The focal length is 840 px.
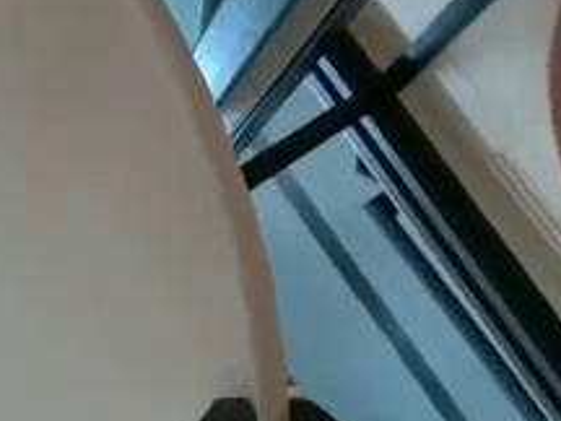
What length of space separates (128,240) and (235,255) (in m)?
0.016

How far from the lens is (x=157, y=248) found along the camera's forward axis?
0.340ft

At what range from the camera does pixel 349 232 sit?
6.314 ft

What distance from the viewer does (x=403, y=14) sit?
0.369m

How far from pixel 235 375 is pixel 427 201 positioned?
0.940 feet

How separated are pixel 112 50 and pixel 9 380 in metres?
0.053

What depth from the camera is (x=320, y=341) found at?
7.299 feet

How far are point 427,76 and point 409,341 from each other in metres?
1.619

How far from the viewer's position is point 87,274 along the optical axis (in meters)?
0.109

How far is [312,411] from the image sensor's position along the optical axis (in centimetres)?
9.8

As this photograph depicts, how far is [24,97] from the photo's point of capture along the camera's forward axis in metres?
0.104

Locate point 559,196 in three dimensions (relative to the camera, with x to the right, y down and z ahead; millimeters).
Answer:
(110, -5, 350)

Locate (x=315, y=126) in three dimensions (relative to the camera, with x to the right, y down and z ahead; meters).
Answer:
(0.014, -0.035, 0.371)

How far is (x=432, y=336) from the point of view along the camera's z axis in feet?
6.136

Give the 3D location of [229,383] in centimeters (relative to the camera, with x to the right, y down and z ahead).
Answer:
(-0.7, 2.2, 10.4)

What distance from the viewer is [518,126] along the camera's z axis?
0.351 m
